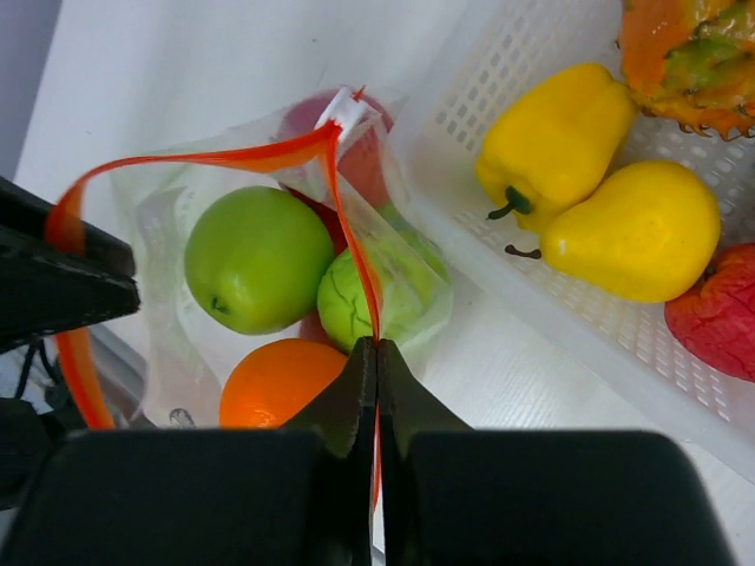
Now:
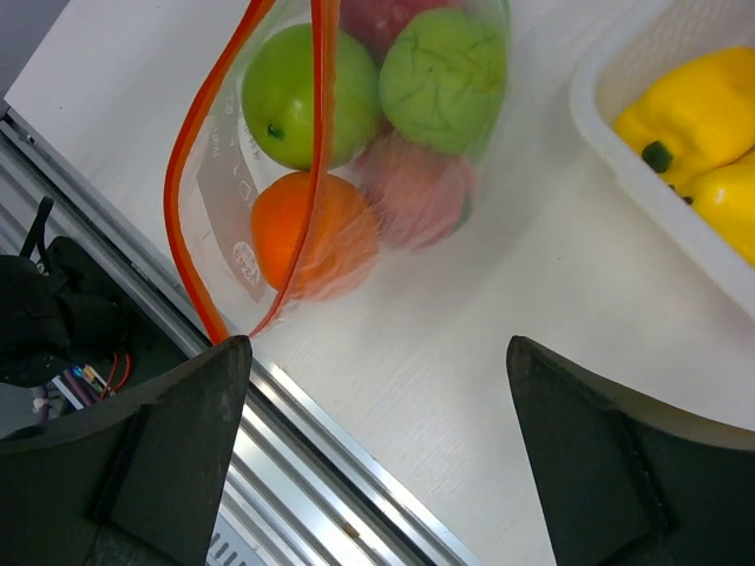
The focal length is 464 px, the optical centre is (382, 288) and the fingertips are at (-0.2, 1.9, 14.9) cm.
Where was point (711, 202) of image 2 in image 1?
[557, 253]
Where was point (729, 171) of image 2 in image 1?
[573, 215]
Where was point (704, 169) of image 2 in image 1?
[556, 211]
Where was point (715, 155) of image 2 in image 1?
[559, 197]
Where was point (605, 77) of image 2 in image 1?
[425, 146]
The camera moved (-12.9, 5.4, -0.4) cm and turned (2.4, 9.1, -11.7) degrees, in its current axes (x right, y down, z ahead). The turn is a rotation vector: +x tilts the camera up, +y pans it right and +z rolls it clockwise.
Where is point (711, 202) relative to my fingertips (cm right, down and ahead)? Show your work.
Same point in image 1: (557, 253)
Lens distortion: small
Corrected for the turn = (557, 253) rotated by (-2.4, -9.1, 11.7) degrees = (479, 301)
Shift in x = 479 - 711 = -232 px
Pixels from centre = 479 - 382 = 97 px
Depth = (focal length × move right - pixels from centre × move ahead) / shift = (464 × (-12.9) - 97 × (-0.4)) / (-232) = (-5985.6 - (-38.8)) / (-232) = -5946.8 / (-232) = 25.6 cm
Right of the camera ≈ 18.5 cm
Down from the camera ≈ -4.8 cm
From the fingertips = (right, down, depth) - fingertips = (18.5, -4.8, 25.6) - (-0.2, 1.9, 14.9) = (18.7, -6.7, 10.7) cm
If I closed now, would that point be between the fingertips? no
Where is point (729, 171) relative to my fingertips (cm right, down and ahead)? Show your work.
Same point in image 1: (573, 215)
Lens distortion: small
Corrected for the turn = (573, 215) rotated by (-2.4, -9.1, 11.7) degrees = (499, 269)
Shift in x = 499 - 729 = -230 px
Pixels from centre = 499 - 382 = 117 px
Depth = (focal length × move right - pixels from centre × move ahead) / shift = (464 × (-12.9) - 117 × (-0.4)) / (-230) = (-5985.6 - (-46.8)) / (-230) = -5938.8 / (-230) = 25.8 cm
Right of the camera ≈ 19.6 cm
Down from the camera ≈ -6.6 cm
From the fingertips = (right, down, depth) - fingertips = (19.6, -6.6, 25.8) - (-0.2, 1.9, 14.9) = (19.8, -8.5, 10.9) cm
If I closed now, would that point be between the fingertips? no
